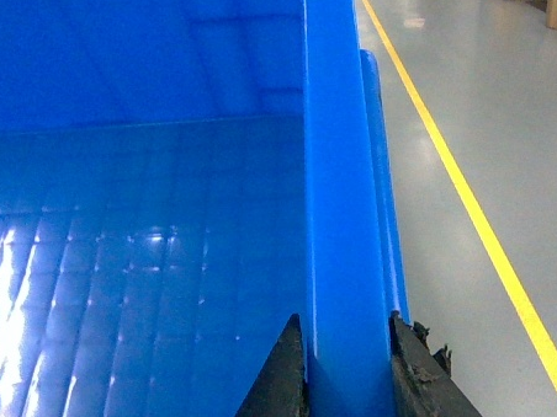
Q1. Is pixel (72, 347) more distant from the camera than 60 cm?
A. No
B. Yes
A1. A

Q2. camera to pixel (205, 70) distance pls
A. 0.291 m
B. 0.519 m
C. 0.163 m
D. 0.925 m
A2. A

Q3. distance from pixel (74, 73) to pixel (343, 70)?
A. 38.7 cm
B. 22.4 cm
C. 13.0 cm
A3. B

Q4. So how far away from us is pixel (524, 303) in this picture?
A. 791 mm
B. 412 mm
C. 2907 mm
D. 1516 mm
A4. D

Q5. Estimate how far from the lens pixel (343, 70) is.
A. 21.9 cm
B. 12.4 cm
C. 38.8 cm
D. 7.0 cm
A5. B

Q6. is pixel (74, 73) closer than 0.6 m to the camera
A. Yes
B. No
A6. A

